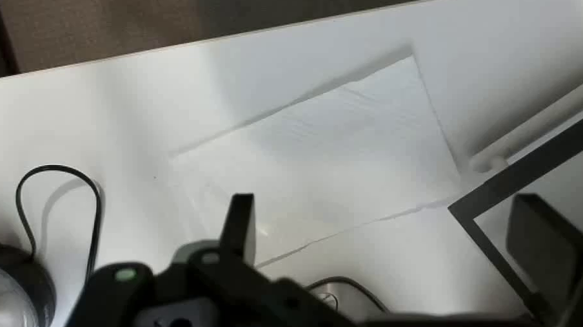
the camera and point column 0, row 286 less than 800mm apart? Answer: yes
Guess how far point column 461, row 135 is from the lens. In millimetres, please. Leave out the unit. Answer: 477
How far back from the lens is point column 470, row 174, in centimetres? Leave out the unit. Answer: 48.8
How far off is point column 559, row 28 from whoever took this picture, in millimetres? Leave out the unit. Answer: 436
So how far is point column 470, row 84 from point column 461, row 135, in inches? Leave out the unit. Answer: 2.0
